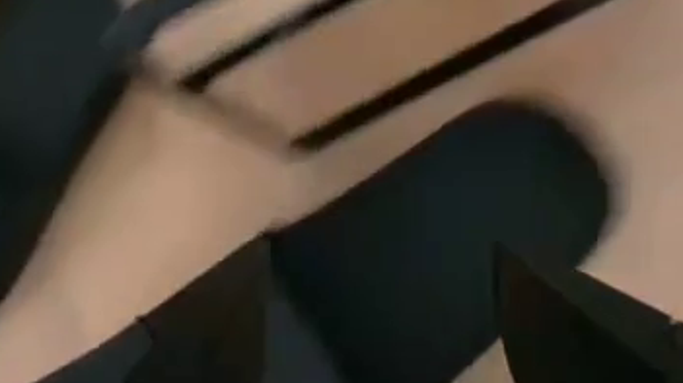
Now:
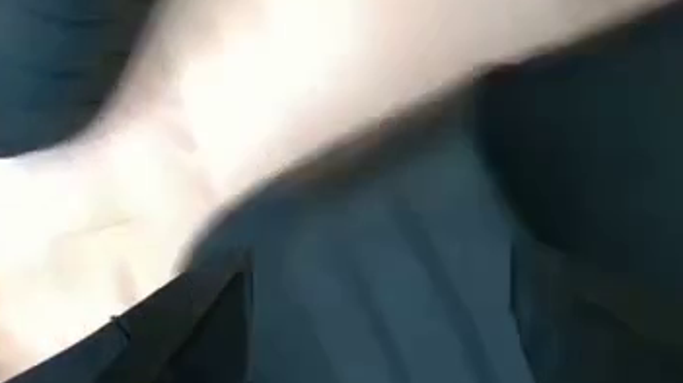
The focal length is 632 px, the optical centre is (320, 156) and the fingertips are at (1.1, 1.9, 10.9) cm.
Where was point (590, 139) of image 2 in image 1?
[336, 259]
